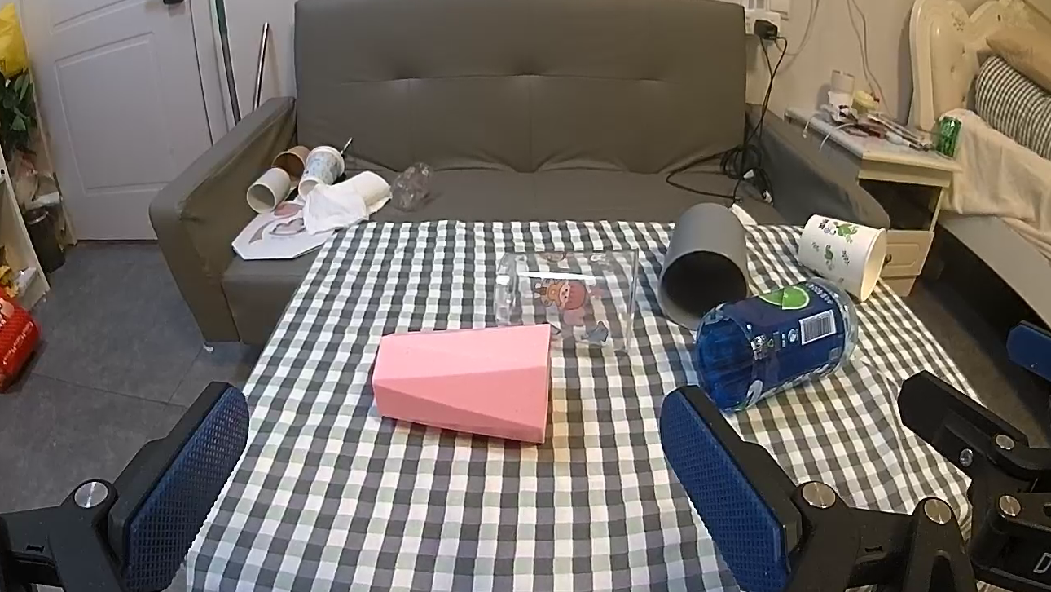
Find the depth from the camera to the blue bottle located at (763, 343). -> Depth: 24.9 centimeters.
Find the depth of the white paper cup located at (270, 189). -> Depth: 104.0 centimeters.
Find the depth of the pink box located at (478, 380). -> Depth: 25.6 centimeters.
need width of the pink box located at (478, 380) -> Around 5.6 centimeters across.
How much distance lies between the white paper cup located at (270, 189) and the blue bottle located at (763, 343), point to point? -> roughly 99.6 centimeters
